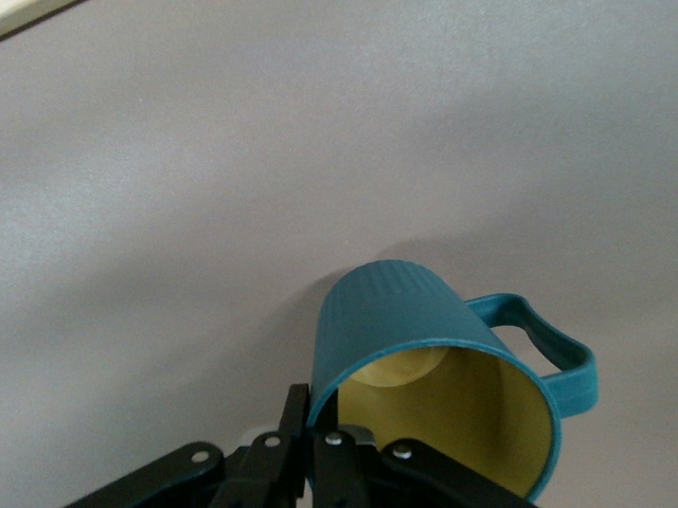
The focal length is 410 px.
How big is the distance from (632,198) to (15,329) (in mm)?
389

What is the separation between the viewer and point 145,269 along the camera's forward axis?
251 millimetres

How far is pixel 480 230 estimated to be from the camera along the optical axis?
25.0 centimetres

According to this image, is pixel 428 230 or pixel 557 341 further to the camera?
pixel 428 230

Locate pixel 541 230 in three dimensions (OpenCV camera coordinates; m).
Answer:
(0.123, -0.016, 0.251)

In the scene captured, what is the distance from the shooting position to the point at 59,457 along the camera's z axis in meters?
0.276

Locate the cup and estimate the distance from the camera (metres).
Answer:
(445, 391), 0.207 metres

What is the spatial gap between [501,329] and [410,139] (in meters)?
0.130

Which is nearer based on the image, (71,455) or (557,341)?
(557,341)

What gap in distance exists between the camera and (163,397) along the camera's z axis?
272 millimetres

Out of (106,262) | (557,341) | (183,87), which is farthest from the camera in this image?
(106,262)

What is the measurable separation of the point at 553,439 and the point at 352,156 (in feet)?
0.561

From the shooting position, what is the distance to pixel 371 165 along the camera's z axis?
0.240m

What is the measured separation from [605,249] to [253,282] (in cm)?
22.1

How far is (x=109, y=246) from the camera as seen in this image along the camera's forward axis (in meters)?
0.247

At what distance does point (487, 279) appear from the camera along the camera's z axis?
25.7cm

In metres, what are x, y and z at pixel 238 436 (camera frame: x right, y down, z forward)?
(-0.069, 0.122, 0.275)

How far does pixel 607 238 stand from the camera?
25.3cm
